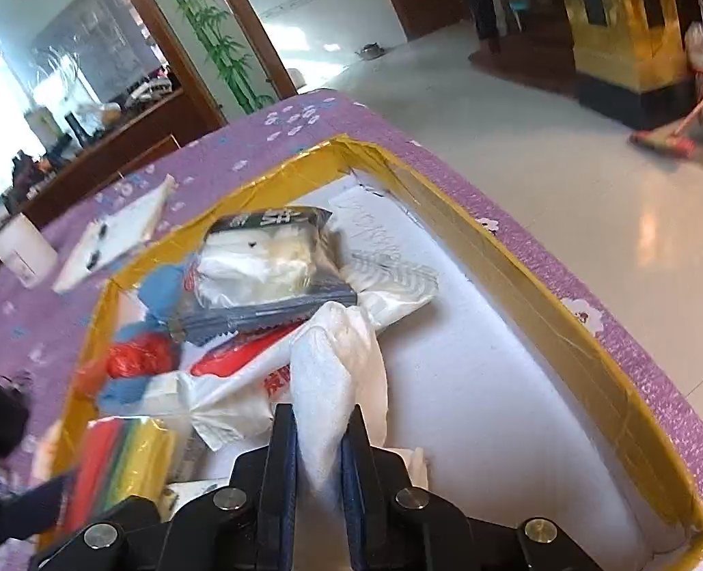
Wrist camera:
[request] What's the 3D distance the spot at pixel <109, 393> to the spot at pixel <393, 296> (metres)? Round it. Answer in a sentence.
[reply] Measured in 3D, the distance from the spot at pixel <109, 393> to the spot at pixel <393, 296> is 0.18 meters.
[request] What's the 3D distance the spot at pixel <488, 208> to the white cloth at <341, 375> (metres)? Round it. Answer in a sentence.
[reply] Measured in 3D, the distance from the spot at pixel <488, 208> to the white cloth at <341, 375> is 0.19 meters.
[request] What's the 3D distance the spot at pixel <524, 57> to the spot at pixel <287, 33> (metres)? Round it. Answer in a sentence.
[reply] Measured in 3D, the distance from the spot at pixel <524, 57> to the spot at pixel <287, 33> is 2.58 meters.
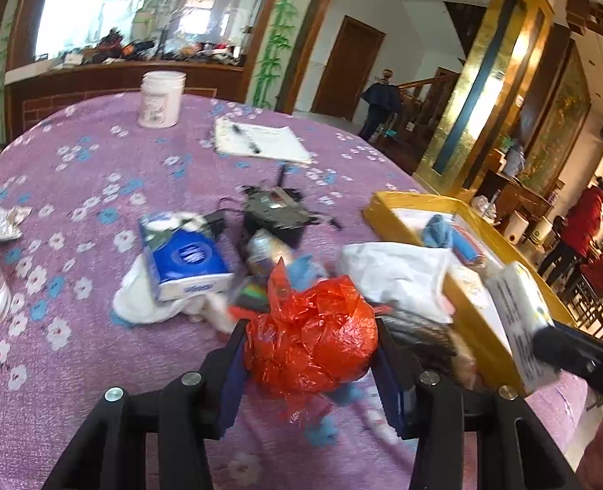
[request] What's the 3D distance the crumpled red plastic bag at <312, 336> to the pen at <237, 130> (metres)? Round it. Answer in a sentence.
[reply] Measured in 3D, the distance from the crumpled red plastic bag at <312, 336> to the pen at <237, 130> is 0.52 meters.
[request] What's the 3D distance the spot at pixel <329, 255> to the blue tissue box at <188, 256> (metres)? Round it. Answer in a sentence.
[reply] Measured in 3D, the distance from the spot at pixel <329, 255> to the blue tissue box at <188, 256> is 0.16 meters.
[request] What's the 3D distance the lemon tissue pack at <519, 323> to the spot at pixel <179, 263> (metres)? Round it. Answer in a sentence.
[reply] Measured in 3D, the distance from the lemon tissue pack at <519, 323> to the spot at pixel <179, 263> is 0.20 meters.
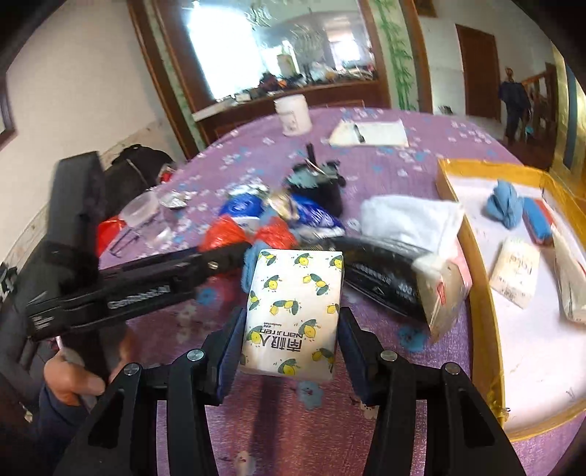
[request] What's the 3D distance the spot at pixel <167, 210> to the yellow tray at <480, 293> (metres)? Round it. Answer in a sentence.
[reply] Measured in 3D, the distance from the spot at pixel <167, 210> to the yellow tray at <480, 293> is 0.51 meters.
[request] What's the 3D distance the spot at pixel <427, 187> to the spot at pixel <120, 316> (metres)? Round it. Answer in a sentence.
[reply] Measured in 3D, the distance from the spot at pixel <427, 187> to the spot at pixel <120, 316> is 0.35 meters.
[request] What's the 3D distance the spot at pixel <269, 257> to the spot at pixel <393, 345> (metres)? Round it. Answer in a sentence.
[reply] Measured in 3D, the distance from the spot at pixel <269, 257> to the spot at pixel <393, 345> is 0.11 meters.
